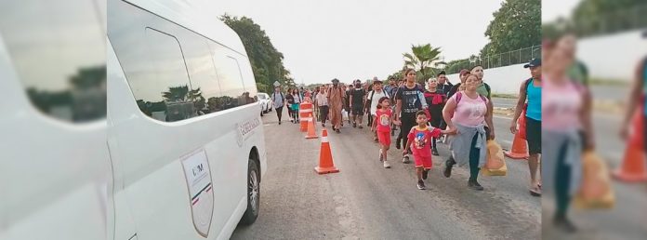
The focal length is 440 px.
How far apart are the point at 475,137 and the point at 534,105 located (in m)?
0.78

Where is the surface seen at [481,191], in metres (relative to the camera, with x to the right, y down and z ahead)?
(1.91, 0.86, 5.35)

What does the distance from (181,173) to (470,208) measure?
133 inches

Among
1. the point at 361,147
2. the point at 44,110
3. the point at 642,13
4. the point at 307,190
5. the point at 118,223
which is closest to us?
the point at 642,13

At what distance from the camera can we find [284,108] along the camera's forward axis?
1513 inches

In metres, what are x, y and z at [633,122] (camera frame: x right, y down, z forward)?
(0.34, 0.00, 0.48)

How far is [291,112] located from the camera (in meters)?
19.5

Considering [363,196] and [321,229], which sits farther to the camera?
[363,196]

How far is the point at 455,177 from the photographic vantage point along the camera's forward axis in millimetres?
6199

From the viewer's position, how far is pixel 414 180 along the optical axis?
20.2ft

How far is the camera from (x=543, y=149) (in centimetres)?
67

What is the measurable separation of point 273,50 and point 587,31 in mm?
79200

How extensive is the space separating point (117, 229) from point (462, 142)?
14.9 ft

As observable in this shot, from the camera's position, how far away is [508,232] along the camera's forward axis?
3.87 metres

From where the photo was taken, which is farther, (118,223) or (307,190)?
(307,190)

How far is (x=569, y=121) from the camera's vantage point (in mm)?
563

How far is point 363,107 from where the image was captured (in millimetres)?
14531

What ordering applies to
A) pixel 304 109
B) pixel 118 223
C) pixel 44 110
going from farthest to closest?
pixel 304 109
pixel 118 223
pixel 44 110

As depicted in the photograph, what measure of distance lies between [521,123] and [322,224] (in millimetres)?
3191

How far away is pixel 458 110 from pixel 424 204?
123 centimetres

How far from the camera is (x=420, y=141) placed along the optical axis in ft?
18.5

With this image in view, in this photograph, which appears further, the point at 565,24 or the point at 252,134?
the point at 252,134

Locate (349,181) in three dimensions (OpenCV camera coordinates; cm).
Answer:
(36, 87, 621)
